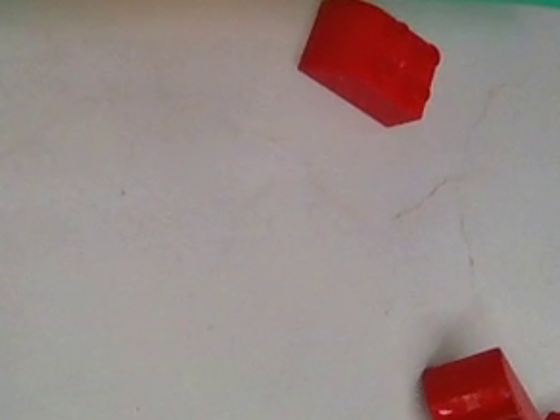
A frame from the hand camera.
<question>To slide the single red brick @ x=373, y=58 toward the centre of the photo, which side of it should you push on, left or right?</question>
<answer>right</answer>
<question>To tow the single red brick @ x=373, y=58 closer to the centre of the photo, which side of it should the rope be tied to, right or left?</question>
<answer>left</answer>
